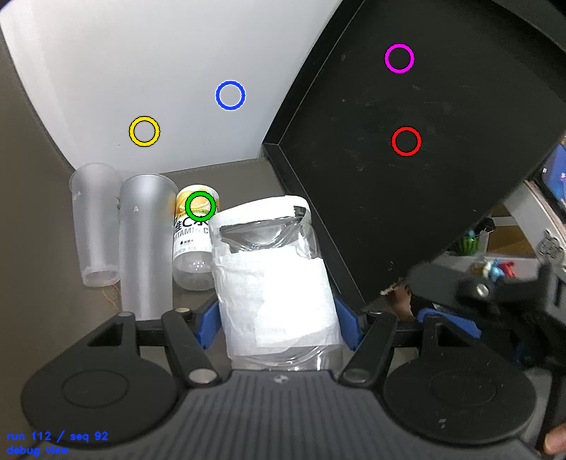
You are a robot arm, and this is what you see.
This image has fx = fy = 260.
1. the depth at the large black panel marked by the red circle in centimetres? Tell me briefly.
Roughly 27.8 centimetres.
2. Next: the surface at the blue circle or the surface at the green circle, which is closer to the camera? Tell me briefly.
The closer one is the surface at the green circle.
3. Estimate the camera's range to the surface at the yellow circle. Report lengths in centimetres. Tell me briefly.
Somewhere near 36.1 centimetres.
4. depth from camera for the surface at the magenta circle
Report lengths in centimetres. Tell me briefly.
Roughly 26.0 centimetres.
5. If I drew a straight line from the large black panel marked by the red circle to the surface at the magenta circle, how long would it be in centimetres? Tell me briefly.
It comes to 11.8 centimetres.
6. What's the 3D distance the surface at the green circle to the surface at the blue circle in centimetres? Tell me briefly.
19.7 centimetres or so.
